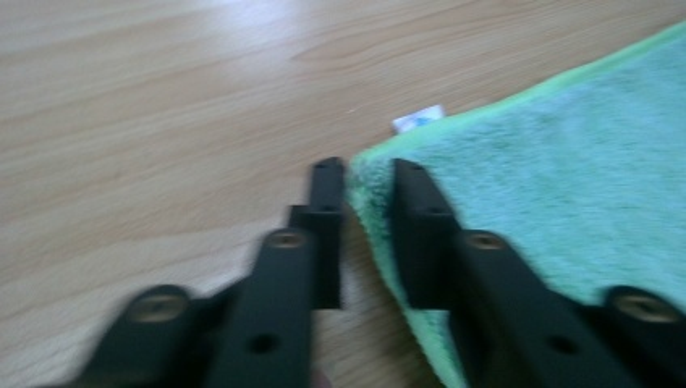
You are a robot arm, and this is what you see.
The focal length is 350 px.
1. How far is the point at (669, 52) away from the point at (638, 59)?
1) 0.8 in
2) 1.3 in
1) 0.8 in
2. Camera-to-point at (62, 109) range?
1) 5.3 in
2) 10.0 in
1) 5.3 in
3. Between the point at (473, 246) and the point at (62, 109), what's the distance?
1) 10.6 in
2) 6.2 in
2) 6.2 in
